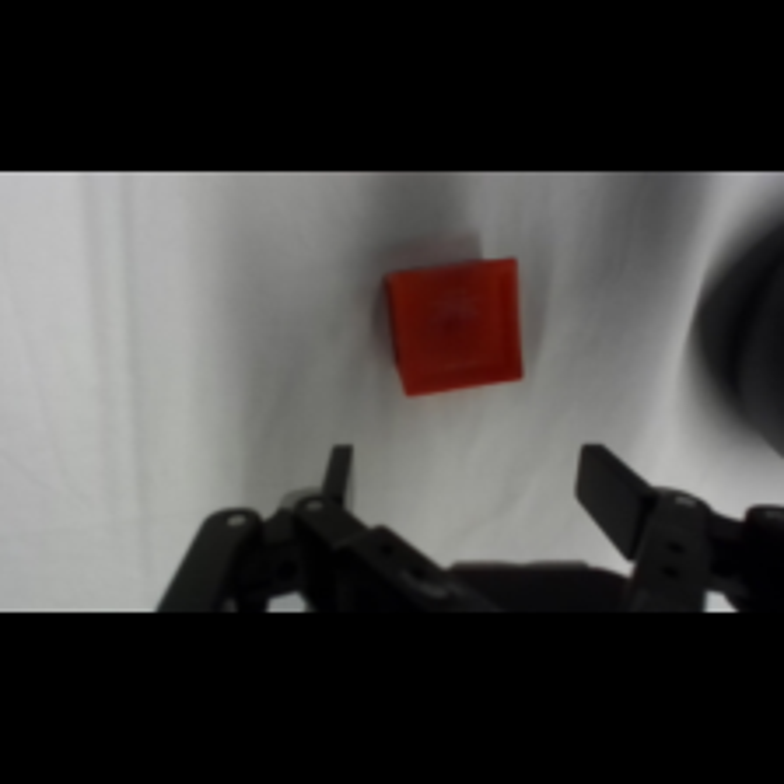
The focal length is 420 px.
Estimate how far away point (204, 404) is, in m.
0.24
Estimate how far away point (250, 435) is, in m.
0.25
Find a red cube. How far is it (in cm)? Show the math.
Location: (456, 323)
Edges: (392, 335), (520, 318)
Apparent size = sqrt((520 - 392)**2 + (335 - 318)**2) = 129 px
Real size ~ 5.7 cm
Depth = focal length * real size / apparent size = 420 * 5.7 / 129 = 18.6 cm
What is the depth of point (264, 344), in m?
0.23
